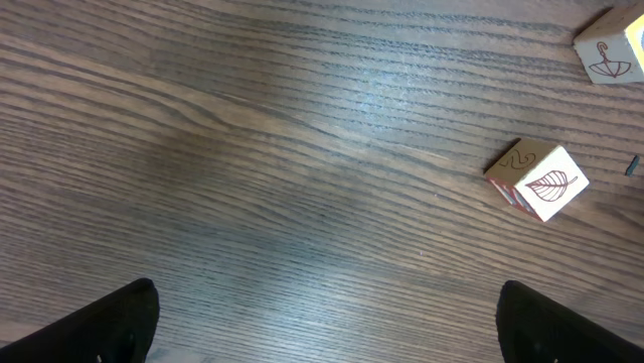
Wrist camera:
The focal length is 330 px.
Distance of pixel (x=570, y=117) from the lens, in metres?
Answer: The depth is 0.191 metres.
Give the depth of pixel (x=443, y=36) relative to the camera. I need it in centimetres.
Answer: Pixel (x=443, y=36) sits about 17.5 centimetres away.
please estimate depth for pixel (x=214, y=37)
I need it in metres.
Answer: It's roughly 0.168 metres from the lens.
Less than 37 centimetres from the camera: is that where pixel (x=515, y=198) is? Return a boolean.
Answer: true
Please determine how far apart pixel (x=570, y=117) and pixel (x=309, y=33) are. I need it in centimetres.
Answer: About 15.9 centimetres.
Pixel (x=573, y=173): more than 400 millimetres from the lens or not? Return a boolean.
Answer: false
